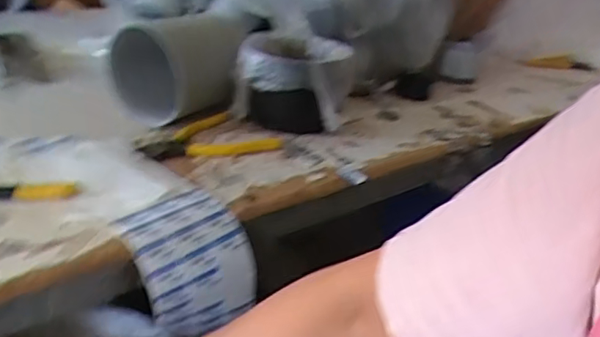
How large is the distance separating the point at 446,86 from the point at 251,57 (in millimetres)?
449

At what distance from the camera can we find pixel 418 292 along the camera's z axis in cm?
32.1

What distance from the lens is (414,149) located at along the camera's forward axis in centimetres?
75.8

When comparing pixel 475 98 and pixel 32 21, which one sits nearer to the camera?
pixel 475 98

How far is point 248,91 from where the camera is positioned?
28.28 inches

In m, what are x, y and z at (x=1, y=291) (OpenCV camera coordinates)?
(-0.238, 0.098, 0.432)

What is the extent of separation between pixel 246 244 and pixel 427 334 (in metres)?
0.28

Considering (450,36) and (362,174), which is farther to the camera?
(450,36)

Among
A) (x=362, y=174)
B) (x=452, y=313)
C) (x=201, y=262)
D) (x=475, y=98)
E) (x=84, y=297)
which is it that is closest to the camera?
(x=452, y=313)

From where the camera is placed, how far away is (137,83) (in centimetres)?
77.9

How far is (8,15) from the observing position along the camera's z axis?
47.86 inches

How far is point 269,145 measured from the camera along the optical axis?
0.71 metres

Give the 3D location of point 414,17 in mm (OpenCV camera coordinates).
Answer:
(200, -262, 945)

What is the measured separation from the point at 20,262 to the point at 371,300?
11.70 inches

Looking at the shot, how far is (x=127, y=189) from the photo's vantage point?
0.57 metres

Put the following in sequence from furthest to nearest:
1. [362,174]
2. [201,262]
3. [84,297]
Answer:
[362,174] → [201,262] → [84,297]

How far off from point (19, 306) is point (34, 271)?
30 mm

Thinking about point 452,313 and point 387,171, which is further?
point 387,171

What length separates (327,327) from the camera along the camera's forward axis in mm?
404

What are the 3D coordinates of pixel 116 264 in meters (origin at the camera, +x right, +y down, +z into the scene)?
(-0.162, 0.086, 0.481)

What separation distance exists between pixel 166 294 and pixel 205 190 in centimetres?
12.6

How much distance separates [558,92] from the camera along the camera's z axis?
1.13 metres

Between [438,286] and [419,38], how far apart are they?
2.452 ft
